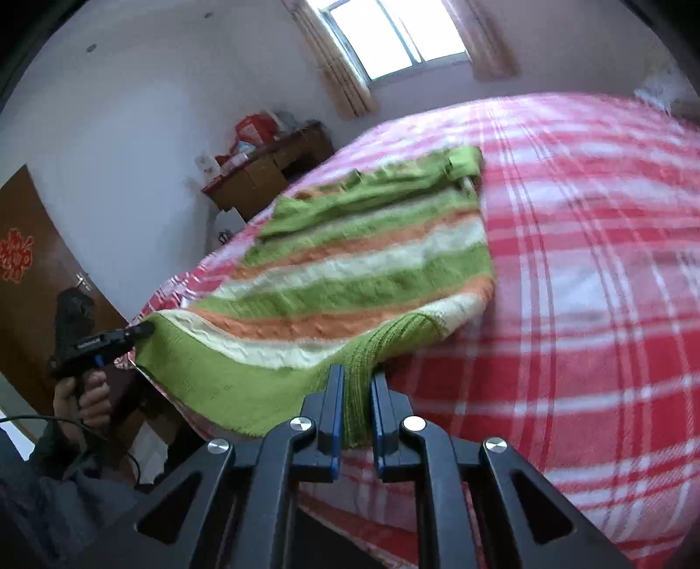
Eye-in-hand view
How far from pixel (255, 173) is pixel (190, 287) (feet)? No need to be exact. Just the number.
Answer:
5
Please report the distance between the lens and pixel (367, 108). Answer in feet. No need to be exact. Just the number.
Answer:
6
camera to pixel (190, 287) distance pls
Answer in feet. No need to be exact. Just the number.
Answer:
2
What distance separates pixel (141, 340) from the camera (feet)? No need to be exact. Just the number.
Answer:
1
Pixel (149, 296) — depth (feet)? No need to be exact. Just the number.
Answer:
5
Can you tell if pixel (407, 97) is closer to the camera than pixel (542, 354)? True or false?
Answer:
False.
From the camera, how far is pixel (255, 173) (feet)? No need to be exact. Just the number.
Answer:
6
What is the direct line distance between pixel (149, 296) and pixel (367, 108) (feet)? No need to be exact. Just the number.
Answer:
8
